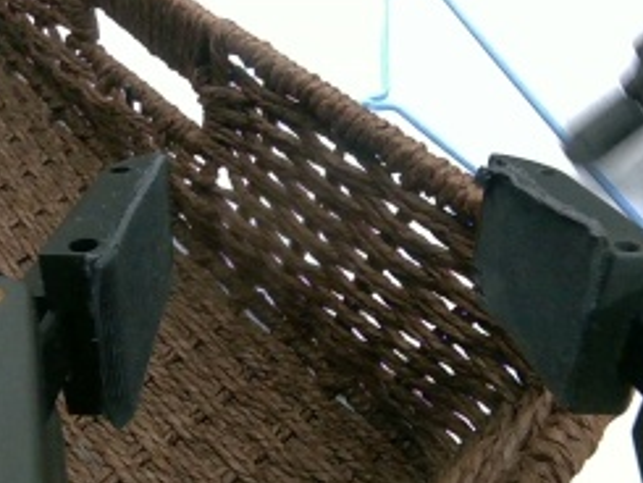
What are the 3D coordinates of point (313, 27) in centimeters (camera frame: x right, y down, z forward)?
(-0.6, -14.8, 39.6)

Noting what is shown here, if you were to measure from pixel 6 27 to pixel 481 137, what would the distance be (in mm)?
277

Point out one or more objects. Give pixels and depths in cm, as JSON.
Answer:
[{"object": "basket", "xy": [324, 195], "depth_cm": 18.0}]

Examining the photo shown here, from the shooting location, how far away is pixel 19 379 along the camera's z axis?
6.0 cm

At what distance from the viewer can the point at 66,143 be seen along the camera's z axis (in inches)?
11.23

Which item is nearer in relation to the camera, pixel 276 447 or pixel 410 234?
pixel 410 234

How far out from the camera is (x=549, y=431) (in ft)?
0.34

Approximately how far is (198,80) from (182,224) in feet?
0.27

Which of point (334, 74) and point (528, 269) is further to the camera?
point (334, 74)

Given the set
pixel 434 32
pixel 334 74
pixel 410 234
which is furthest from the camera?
pixel 434 32

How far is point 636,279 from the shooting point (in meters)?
0.08

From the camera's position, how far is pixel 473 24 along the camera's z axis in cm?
42.9

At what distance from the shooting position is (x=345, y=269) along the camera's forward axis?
0.607ft

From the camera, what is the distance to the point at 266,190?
198mm

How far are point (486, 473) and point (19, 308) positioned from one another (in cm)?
9.9

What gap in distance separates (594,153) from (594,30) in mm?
194

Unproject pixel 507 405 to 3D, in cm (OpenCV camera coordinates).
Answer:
(5.0, 4.4, 15.5)

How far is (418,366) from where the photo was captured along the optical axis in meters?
0.18
